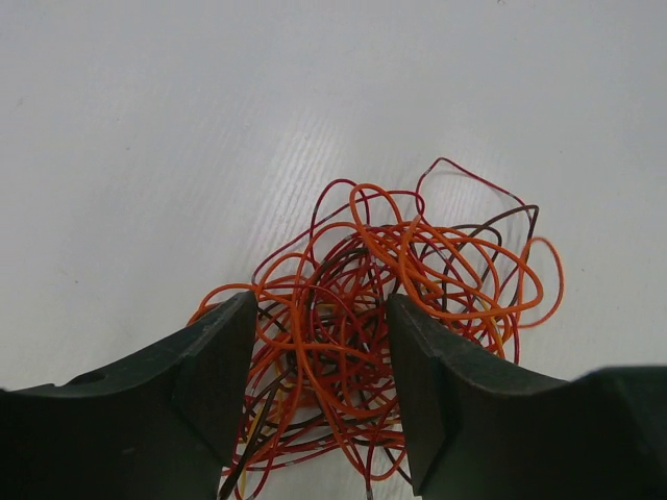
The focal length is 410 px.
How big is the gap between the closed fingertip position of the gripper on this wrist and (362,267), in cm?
3.6

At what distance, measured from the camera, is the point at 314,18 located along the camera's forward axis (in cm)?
22.6

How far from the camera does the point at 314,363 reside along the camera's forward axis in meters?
0.167

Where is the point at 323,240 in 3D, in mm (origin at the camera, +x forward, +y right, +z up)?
(200, -6, 8)

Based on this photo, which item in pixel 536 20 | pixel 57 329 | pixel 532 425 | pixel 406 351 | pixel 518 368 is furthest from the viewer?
pixel 536 20

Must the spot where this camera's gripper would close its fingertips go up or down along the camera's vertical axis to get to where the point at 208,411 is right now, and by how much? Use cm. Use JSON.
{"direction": "down", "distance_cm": 2.2}

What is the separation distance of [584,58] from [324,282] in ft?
0.699

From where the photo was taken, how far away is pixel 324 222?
0.202 metres

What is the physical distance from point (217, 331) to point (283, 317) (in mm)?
79

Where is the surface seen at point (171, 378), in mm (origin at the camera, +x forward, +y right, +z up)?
(78, -32, -23)

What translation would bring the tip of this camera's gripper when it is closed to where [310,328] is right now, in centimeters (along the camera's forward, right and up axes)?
(1.5, -0.5, -1.3)

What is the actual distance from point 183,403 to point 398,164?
0.165m

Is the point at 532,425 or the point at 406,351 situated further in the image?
the point at 406,351

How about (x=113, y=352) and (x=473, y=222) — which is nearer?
(x=113, y=352)

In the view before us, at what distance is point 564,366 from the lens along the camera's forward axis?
0.659 feet

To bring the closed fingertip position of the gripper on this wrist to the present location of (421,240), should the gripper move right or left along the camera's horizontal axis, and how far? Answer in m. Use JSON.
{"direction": "right", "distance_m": 0.046}

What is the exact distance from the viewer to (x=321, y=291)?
0.553ft

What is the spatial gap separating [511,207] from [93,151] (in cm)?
21.3

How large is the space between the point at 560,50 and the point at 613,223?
0.109 meters

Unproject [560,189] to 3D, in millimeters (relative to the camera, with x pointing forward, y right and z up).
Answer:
(222, 123, 37)

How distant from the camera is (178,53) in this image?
0.211 m

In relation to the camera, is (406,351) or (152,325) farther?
(152,325)

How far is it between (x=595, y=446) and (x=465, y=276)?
17.1cm

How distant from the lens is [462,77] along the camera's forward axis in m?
0.229

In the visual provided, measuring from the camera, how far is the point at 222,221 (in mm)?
195

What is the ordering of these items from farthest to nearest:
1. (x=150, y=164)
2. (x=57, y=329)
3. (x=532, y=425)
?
(x=150, y=164) > (x=57, y=329) > (x=532, y=425)

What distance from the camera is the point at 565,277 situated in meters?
0.211
